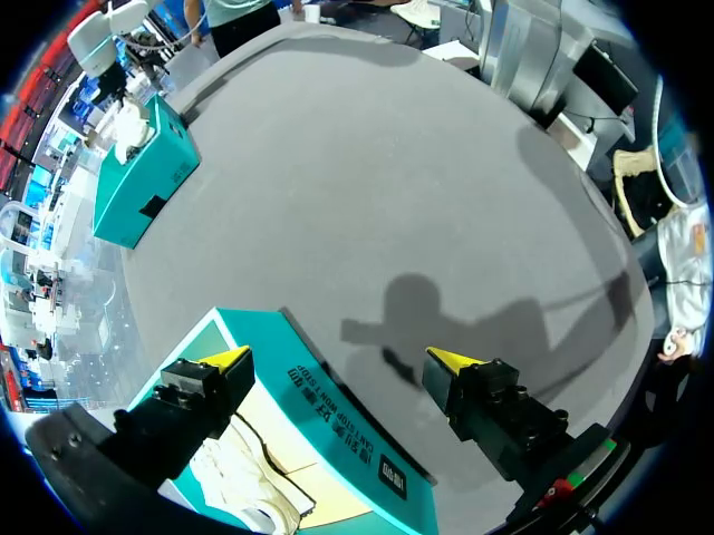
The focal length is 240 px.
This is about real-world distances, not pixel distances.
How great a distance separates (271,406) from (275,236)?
0.818 feet

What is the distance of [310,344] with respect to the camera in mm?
306

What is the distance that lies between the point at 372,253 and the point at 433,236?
8.8 cm

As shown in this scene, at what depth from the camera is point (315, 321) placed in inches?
12.27

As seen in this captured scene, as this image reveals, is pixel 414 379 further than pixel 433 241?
No

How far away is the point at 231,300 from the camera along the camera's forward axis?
13.35 inches

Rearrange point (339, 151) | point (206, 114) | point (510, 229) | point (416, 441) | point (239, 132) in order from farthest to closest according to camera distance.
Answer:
point (206, 114) > point (239, 132) > point (339, 151) > point (510, 229) > point (416, 441)

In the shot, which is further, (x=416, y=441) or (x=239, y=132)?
(x=239, y=132)

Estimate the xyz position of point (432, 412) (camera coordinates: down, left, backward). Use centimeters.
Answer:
(19.7, -11.1, -26.1)

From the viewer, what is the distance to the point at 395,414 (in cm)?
27.0

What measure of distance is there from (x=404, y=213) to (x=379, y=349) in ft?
0.617

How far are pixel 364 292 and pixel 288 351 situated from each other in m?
0.123

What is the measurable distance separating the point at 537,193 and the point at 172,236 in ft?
2.293

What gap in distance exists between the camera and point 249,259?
0.347 meters

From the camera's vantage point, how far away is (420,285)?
29.8 cm

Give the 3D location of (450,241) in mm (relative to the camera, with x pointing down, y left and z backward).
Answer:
(-35, -137, -302)

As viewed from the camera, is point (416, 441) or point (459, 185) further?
point (459, 185)

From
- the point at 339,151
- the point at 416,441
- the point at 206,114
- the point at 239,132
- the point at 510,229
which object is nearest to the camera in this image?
the point at 416,441

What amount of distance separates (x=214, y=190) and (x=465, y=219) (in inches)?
17.63

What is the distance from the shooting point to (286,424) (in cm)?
15.9

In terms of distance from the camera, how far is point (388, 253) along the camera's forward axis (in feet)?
1.028

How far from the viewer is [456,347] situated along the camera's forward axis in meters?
0.274

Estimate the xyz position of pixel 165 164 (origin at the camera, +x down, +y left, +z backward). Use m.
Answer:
(-0.217, 0.389, -0.348)
